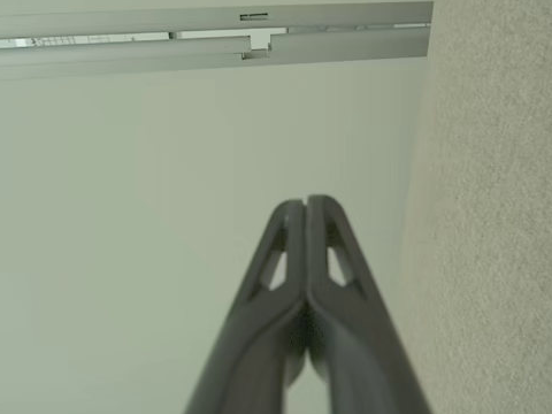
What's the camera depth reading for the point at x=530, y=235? Approximately 0.264 metres
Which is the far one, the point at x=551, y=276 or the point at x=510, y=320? The point at x=510, y=320
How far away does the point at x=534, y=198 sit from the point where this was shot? Approximately 0.259 metres
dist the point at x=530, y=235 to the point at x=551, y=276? Approximately 0.024 metres
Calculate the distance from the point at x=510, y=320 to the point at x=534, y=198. Approximately 0.068 metres
